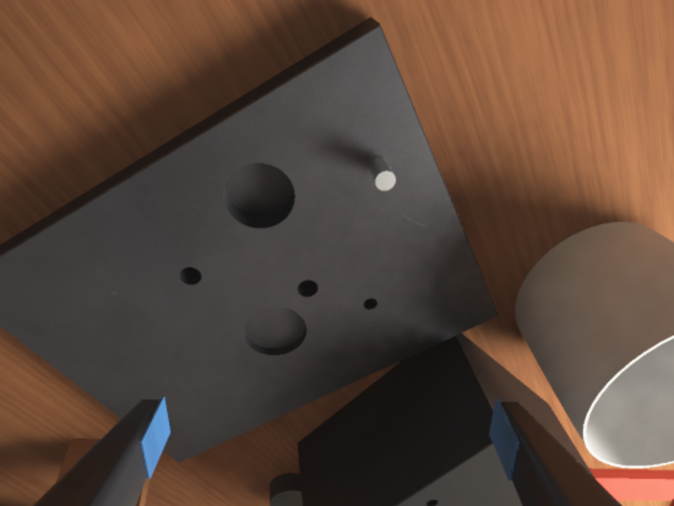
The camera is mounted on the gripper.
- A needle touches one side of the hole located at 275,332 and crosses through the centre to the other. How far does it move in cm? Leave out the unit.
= 2.6
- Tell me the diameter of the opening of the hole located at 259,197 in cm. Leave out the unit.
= 2.4
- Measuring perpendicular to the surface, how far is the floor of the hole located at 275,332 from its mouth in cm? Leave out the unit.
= 0.5
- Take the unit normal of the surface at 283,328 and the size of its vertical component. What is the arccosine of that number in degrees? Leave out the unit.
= 0
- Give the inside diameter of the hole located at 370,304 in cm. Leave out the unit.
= 0.6
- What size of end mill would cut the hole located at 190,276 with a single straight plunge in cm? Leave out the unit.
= 0.8
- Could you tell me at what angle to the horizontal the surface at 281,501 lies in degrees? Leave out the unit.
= 1
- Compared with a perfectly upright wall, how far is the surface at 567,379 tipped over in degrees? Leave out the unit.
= 2
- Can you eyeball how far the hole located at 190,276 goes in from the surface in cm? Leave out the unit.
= 1.0
